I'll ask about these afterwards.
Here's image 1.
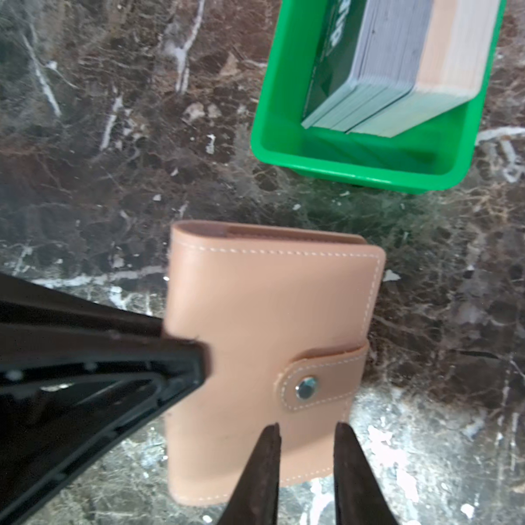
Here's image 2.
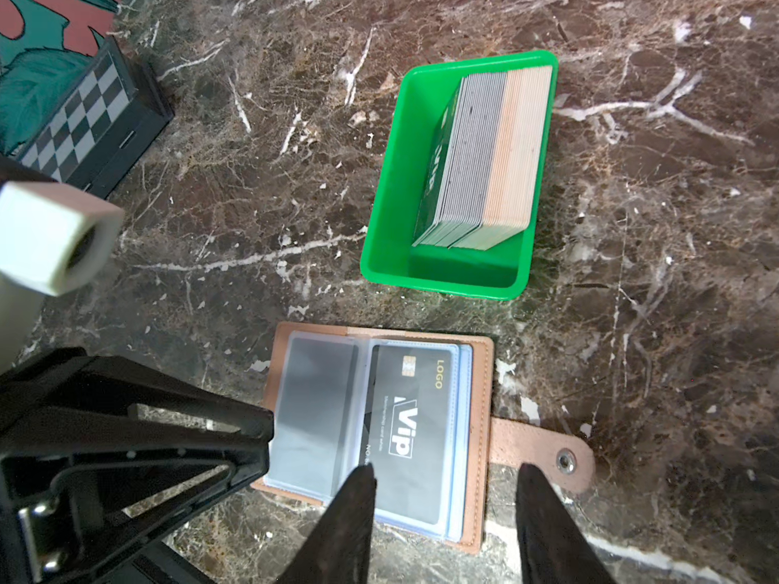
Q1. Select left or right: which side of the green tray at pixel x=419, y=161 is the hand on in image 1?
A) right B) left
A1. B

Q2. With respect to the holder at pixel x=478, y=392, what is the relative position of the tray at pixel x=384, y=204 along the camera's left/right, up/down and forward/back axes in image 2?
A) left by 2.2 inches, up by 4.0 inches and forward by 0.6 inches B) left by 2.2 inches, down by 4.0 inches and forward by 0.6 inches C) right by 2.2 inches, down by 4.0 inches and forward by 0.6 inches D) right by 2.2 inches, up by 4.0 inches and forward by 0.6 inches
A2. A

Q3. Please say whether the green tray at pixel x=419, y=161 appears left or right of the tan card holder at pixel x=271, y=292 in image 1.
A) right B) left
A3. A

